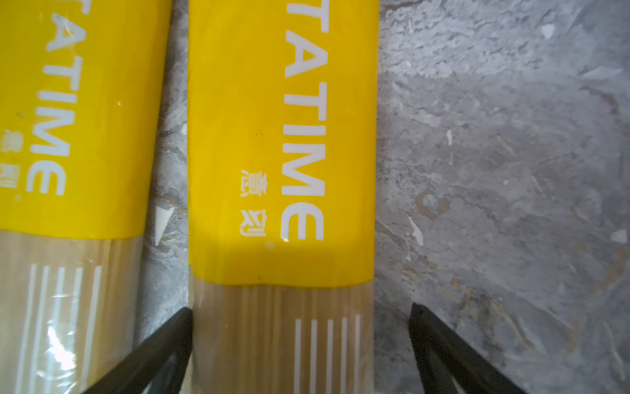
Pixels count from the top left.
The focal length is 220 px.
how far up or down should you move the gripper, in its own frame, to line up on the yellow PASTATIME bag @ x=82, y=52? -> 0.095 m up.
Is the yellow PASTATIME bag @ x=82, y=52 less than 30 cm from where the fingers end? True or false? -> true
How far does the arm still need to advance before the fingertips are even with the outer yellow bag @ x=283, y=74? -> Approximately 0.023 m.
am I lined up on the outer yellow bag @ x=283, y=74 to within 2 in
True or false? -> false
